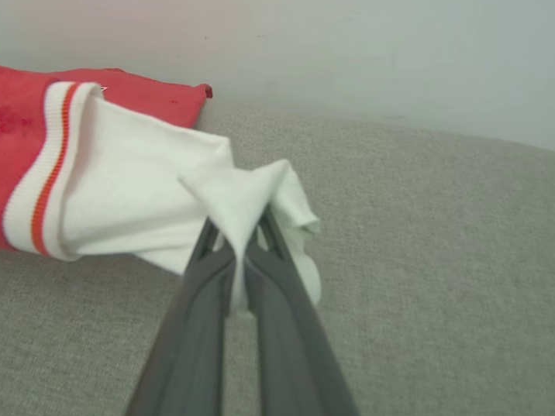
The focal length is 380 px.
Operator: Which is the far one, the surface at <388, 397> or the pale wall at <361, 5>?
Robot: the pale wall at <361, 5>
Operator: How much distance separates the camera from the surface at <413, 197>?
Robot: about 27.3 cm
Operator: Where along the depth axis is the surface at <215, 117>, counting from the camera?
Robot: about 31.1 cm
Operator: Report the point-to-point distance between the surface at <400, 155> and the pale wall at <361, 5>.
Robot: about 21.2 cm
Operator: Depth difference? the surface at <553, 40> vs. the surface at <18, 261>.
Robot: about 23.9 cm
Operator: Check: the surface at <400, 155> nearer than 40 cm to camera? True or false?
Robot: true
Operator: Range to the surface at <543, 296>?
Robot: about 23.6 cm
